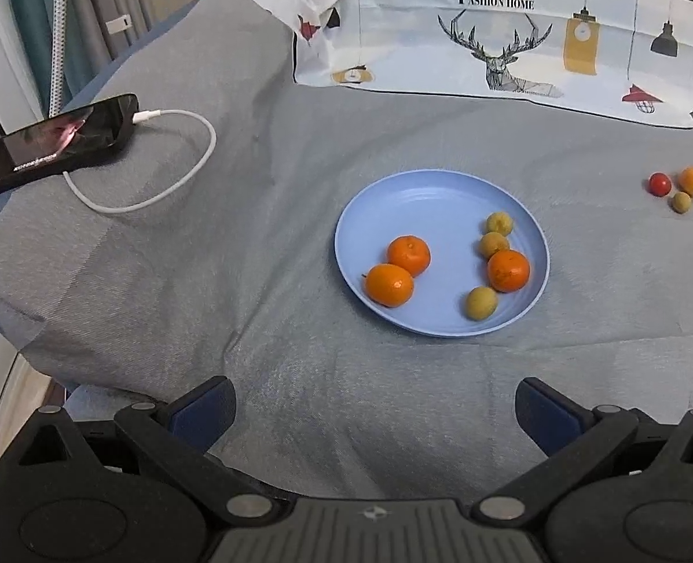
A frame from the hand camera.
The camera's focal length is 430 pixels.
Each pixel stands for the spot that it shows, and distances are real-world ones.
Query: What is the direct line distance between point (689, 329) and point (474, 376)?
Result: 23.2 cm
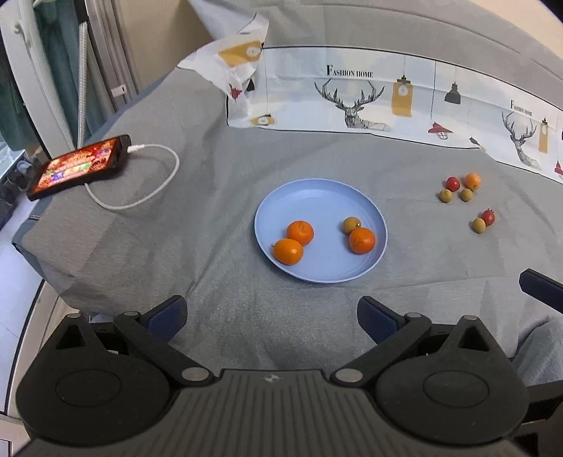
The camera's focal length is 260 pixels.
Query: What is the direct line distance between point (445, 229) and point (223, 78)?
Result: 55.6 cm
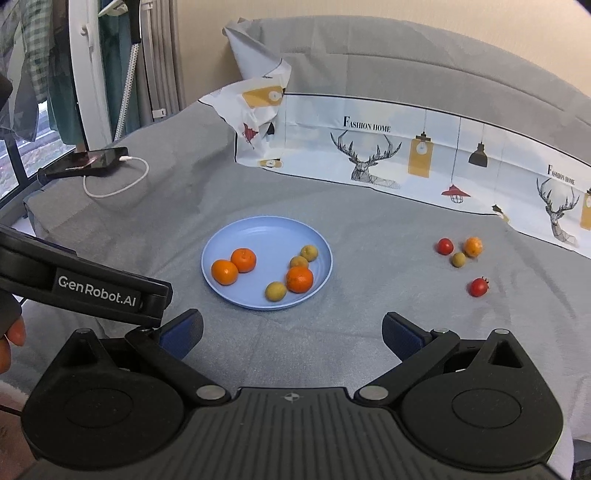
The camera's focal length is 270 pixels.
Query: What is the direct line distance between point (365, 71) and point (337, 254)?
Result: 50.0 cm
